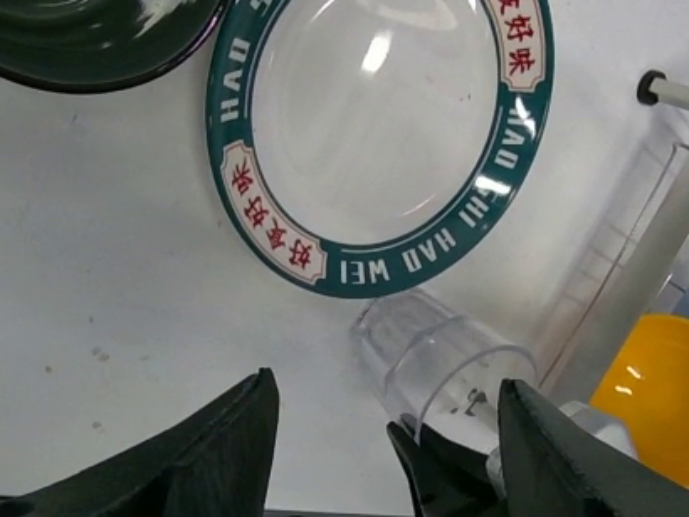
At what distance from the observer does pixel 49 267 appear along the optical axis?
0.296 metres

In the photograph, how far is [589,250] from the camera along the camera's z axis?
1.617 feet

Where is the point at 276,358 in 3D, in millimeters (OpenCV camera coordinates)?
(-38, 57, 378)

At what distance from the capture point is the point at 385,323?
14.56 inches

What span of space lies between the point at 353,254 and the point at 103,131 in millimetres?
138

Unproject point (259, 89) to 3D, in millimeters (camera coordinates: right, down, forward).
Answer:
(-36, -74, 301)

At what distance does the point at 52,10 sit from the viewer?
9.89 inches

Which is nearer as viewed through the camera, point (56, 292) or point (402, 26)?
point (56, 292)

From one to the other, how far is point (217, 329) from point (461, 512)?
166mm

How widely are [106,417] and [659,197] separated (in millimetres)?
433

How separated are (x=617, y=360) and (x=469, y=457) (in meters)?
0.227

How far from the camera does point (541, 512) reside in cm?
9.7

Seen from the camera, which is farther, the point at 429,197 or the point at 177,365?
the point at 429,197

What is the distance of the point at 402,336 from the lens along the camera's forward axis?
35.2 cm

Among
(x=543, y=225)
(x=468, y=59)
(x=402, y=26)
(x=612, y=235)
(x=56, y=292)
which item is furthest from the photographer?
(x=612, y=235)

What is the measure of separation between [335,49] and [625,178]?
273mm

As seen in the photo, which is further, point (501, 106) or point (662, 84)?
point (662, 84)

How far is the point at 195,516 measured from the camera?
0.096 metres

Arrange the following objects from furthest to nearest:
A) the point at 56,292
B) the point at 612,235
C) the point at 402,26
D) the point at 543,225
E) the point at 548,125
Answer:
1. the point at 612,235
2. the point at 543,225
3. the point at 548,125
4. the point at 402,26
5. the point at 56,292

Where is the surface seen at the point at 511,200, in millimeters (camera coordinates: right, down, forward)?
(100, -35, 390)

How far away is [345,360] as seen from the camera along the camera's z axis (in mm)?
407

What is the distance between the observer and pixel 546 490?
94 millimetres

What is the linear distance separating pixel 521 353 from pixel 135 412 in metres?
0.207
